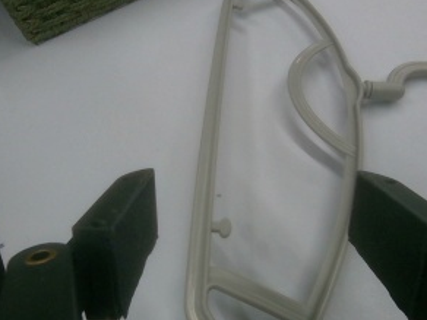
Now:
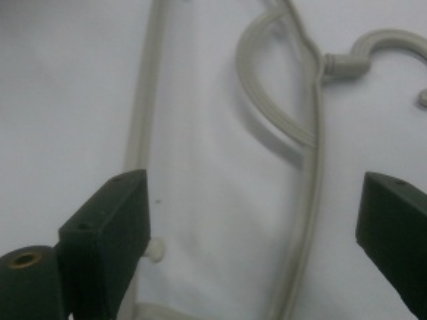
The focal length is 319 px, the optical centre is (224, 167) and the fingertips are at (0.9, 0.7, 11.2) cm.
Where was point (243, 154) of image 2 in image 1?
[291, 160]
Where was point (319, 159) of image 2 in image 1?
[358, 167]
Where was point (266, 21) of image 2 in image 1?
[313, 52]
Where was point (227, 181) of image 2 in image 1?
[277, 182]
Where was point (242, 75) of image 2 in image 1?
[292, 95]
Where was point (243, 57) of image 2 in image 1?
[293, 81]
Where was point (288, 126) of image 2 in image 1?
[332, 138]
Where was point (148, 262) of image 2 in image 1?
[218, 236]
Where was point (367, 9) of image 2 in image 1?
[402, 44]
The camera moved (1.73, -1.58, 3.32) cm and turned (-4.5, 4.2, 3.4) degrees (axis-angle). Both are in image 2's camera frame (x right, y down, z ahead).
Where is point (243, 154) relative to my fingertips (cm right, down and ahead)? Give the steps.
In image 1: (291, 160)
Lens distortion: small
Corrected for the turn = (291, 160) rotated by (4.5, -4.2, -3.4) degrees = (266, 132)
Disparity in x = 266 − 243 = 23 px
Pixels from centre = 266 − 224 = 42 px
Depth = (focal length × move right − pixels from centre × move ahead) ÷ disparity = (319 × 1.73 − 42 × 3.32) ÷ 23 = (551.87 − 139.44) ÷ 23 = 412.43 ÷ 23 = 17.9 cm
Right of the camera = (x − centre x) × depth ÷ focal length = (243 − 224) × 17.9 ÷ 319 = 1.1 cm
Down from the camera = (y − centre y) × depth ÷ focal length = (154 − 167) × 17.9 ÷ 319 = -0.7 cm
Offset = (right, down, depth) − fingertips = (1.1, -0.7, 17.9) − (0.9, 0.7, 11.2) = (0.2, -1.4, 6.7) cm
Is that point where the fingertips would close? no
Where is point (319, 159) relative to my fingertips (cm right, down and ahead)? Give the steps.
In image 1: (358, 167)
Lens distortion: small
Corrected for the turn = (358, 167) rotated by (4.5, -4.2, -3.4) degrees = (331, 135)
Disparity in y = 135 − 159 = -24 px
Pixels from centre = 135 − 167 = -32 px
Depth = (focal length × move down − pixels from centre × move ahead) ÷ disparity = (319 × (-1.58) − (-32) × 3.32) ÷ (-24) = (-504.02 − (-106.24)) ÷ (-24) = -397.78 ÷ (-24) = 16.6 cm
Right of the camera = (x − centre x) × depth ÷ focal length = (319 − 224) × 16.6 ÷ 319 = 4.9 cm
Down from the camera = (y − centre y) × depth ÷ focal length = (159 − 167) × 16.6 ÷ 319 = -0.4 cm
Offset = (right, down, depth) − fingertips = (4.9, -0.4, 16.6) − (0.9, 0.7, 11.2) = (4.0, -1.1, 5.4) cm
Is that point where the fingertips would close? no
